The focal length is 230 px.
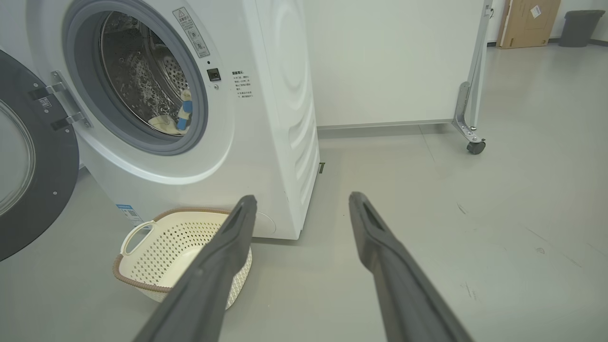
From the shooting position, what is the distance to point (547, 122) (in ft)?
3.284

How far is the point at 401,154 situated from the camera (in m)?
0.961

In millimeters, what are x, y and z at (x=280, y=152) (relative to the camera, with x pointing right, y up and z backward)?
(-46, 37, -492)

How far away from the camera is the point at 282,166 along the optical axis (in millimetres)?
505

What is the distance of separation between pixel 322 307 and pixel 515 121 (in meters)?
1.204

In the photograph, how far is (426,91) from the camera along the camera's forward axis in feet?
3.156

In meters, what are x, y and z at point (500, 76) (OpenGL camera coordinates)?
(1.377, 0.657, -1.590)

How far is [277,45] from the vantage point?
0.462 meters

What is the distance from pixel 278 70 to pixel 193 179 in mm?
333

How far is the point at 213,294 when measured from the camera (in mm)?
65

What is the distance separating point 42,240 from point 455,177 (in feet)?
4.978

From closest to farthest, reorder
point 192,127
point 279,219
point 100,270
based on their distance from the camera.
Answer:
point 192,127 → point 279,219 → point 100,270

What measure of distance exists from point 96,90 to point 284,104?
1.413 feet

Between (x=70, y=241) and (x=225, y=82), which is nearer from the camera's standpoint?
(x=225, y=82)

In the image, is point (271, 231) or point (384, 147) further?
point (384, 147)

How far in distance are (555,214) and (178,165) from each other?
3.286 ft

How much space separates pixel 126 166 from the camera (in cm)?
60.0

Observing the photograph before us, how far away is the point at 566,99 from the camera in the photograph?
3.792ft

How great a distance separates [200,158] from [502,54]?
275.4cm

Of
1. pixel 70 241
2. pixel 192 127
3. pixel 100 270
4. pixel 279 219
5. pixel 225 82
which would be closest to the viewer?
pixel 225 82

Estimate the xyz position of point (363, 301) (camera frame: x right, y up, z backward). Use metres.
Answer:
(0.130, -0.283, -0.502)

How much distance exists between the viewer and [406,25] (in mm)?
843

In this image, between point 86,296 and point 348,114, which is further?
point 348,114
